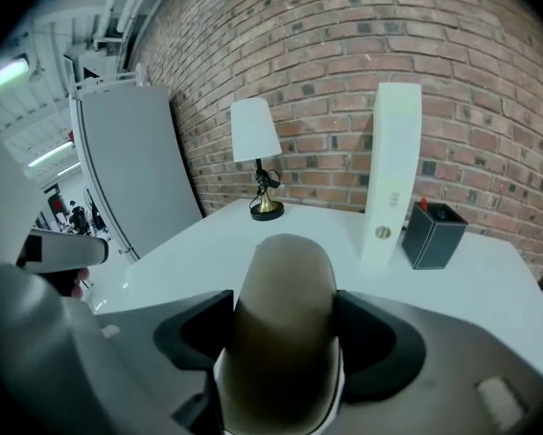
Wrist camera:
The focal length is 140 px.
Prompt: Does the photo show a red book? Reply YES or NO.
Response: NO

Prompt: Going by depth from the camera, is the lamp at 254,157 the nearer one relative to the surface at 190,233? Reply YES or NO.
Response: YES

